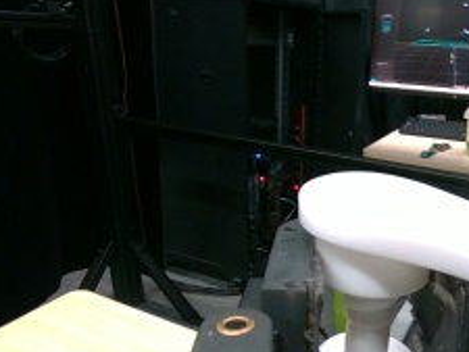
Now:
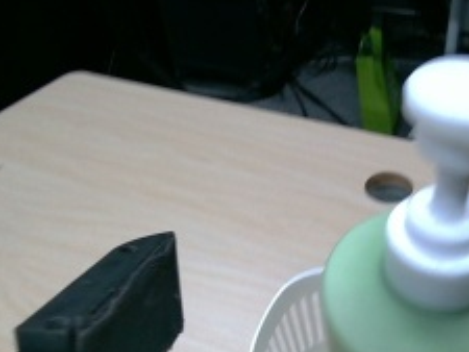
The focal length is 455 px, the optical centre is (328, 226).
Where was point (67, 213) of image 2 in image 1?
out of view
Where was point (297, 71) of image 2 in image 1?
hidden
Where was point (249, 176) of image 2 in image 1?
out of view
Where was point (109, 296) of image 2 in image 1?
on the gripper
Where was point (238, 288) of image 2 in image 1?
out of view
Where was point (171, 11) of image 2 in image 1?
[171, 211]
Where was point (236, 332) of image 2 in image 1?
out of view
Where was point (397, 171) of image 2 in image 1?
out of view
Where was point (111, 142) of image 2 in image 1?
out of view
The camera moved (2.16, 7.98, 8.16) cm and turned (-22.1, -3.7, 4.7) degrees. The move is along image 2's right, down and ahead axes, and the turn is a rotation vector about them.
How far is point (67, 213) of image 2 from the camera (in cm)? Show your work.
Same point in image 1: out of view, so can't triangulate
Estimated depth ≈ 47.4 cm
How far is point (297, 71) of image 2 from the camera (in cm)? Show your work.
Same point in image 1: hidden, so can't triangulate
Estimated depth ≈ 198.6 cm
